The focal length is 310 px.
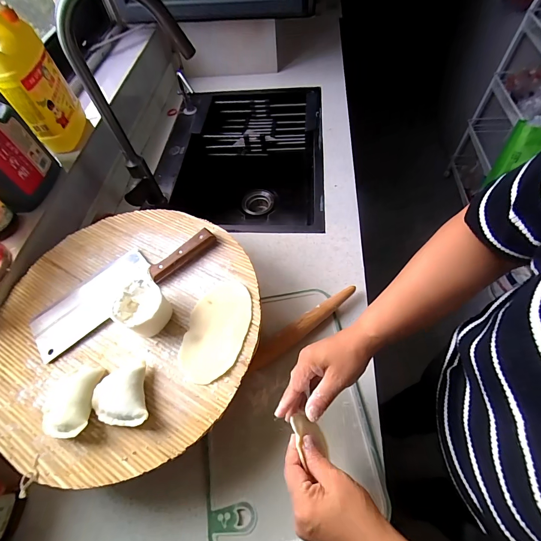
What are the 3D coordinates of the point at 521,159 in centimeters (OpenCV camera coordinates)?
(92.0, -40.8, 111.9)

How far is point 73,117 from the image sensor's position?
2.309 feet

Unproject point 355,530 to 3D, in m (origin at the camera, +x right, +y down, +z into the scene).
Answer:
(0.078, 0.236, 0.278)

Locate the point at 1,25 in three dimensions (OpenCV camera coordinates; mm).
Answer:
(-475, -433, 540)

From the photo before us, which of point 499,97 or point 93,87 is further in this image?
point 499,97

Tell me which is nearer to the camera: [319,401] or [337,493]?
[337,493]

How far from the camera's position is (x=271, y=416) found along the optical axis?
0.500 meters

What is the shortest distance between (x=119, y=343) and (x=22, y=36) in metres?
0.629

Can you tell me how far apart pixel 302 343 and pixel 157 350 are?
0.804 feet

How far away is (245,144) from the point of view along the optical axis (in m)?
1.031

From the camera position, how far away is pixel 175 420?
15.58 inches

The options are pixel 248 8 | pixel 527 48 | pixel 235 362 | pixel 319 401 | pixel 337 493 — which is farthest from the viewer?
pixel 527 48

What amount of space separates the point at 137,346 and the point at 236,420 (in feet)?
0.655

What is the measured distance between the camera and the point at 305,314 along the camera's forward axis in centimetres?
55.3

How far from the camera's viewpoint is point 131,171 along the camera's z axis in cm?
70.9

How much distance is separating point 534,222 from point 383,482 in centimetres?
39.5

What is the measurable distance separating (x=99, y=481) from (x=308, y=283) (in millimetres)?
452

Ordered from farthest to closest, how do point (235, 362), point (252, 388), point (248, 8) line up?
point (248, 8) → point (252, 388) → point (235, 362)

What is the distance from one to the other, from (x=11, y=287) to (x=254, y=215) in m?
0.734

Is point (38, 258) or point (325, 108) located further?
point (325, 108)

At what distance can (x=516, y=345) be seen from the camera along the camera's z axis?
0.231 meters

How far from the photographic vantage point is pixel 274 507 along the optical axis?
17.23 inches

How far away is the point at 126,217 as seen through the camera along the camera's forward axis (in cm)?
60.5
